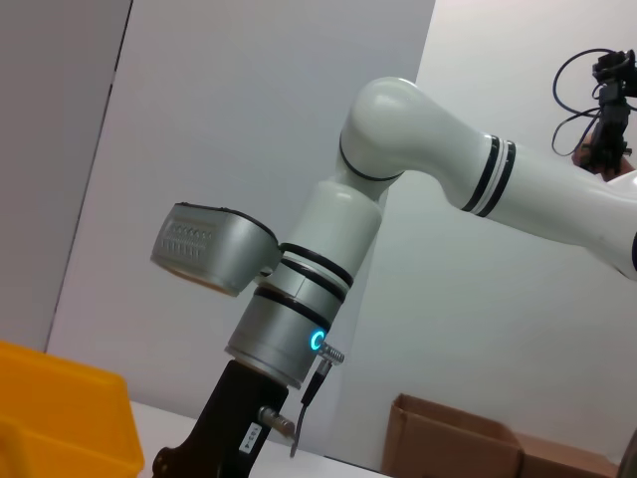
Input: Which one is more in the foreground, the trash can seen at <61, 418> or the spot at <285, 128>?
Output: the trash can seen at <61, 418>
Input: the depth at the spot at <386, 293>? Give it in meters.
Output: about 2.57 m
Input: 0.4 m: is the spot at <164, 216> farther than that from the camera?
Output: yep
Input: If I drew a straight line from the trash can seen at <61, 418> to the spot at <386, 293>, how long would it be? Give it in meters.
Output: about 2.16 m
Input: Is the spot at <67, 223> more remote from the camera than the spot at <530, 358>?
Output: nope
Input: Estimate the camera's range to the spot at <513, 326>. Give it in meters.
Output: about 2.56 m
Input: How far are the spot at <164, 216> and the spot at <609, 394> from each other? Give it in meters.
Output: about 2.33 m
